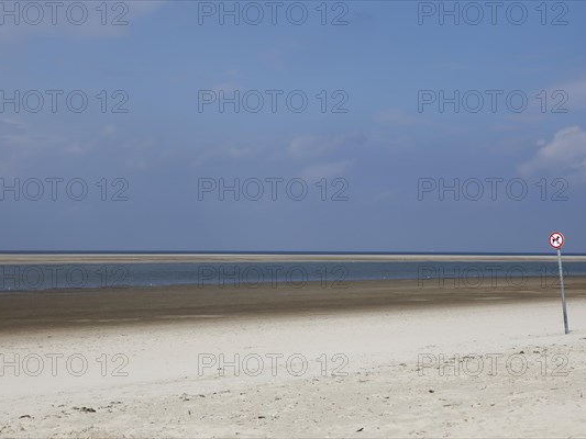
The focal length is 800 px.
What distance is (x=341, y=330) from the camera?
27.7m

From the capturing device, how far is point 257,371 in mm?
18562

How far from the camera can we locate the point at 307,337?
84.3 ft

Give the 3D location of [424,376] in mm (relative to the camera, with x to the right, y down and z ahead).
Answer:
(2751, 3291, 16536)

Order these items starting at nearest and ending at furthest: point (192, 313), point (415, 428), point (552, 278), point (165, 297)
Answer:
point (415, 428), point (192, 313), point (165, 297), point (552, 278)

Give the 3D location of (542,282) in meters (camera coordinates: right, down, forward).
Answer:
(21.11, 5.35, 66.92)

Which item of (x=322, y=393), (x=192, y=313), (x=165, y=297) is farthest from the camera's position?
(x=165, y=297)

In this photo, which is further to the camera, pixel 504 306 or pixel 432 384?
pixel 504 306

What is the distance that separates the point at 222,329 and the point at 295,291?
24774mm

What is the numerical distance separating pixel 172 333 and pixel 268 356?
7119mm

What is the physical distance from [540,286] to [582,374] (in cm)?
4439

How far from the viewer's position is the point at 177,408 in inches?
547

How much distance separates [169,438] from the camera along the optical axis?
467 inches

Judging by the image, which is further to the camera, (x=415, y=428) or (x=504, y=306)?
(x=504, y=306)

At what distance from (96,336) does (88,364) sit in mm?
6890

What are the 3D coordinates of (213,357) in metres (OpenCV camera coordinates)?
(-2.10, 3.66, 21.11)

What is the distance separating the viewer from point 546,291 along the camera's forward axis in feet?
175

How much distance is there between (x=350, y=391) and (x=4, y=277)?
6869 centimetres

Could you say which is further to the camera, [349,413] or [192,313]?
[192,313]

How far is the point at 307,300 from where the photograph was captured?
147 feet

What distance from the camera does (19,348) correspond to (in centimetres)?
2368

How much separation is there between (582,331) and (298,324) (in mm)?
10247

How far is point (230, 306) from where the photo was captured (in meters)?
39.5
